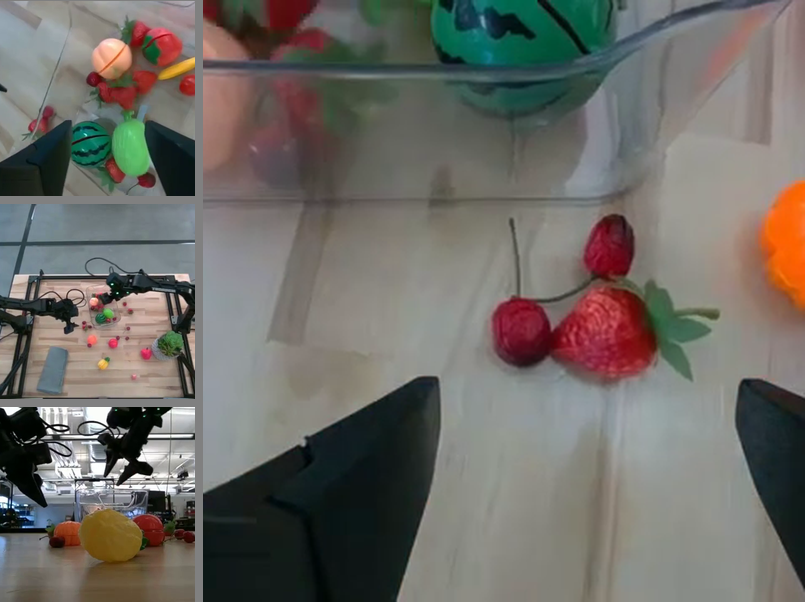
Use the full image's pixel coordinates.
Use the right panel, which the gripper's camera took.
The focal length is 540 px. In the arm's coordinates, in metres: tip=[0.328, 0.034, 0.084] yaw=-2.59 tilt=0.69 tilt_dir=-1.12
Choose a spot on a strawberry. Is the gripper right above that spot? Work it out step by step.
Strawberry: pixel (606, 328)
Spot straight below the gripper: (554, 440)
Offset right in the picture ≈ 0.014 m
Offset up in the picture ≈ 0.032 m
Picture right, in the arm's axes = (cos(yaw), sin(yaw)) = (cos(-2.59), sin(-2.59)) = (-0.852, -0.524)
Picture up, in the arm's axes = (-sin(yaw), cos(yaw)) = (0.524, -0.852)
Move = offset right * picture right + offset up * picture up = 0.014 * (-0.852, -0.524) + 0.032 * (0.524, -0.852) = (0.005, -0.035) m
New position = tip + move = (0.328, 0.034) + (0.005, -0.035) = (0.333, -0.001) m
Distance to move = sqrt(0.005^2 + (-0.035)^2) = 0.035 m
Lined up (within 0.02 m)? 0.035 >= 0.02, so no
